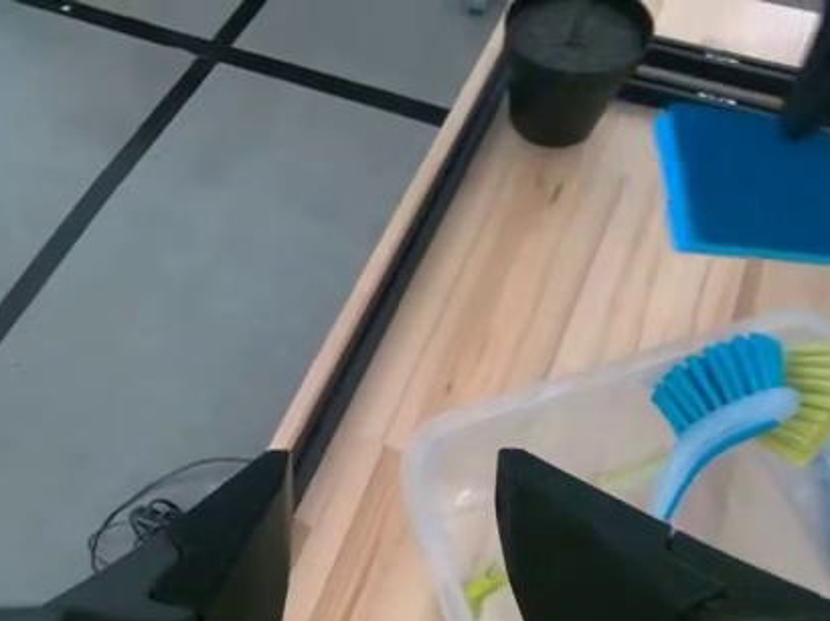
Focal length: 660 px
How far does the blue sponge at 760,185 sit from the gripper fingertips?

Approximately 26.3 cm.

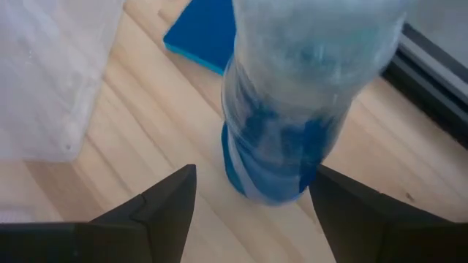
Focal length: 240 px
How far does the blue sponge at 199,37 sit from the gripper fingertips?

Approximately 14.8 cm.

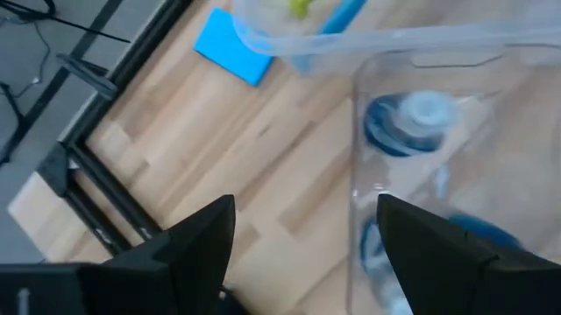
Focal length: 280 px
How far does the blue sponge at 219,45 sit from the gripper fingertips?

Approximately 32.7 cm.

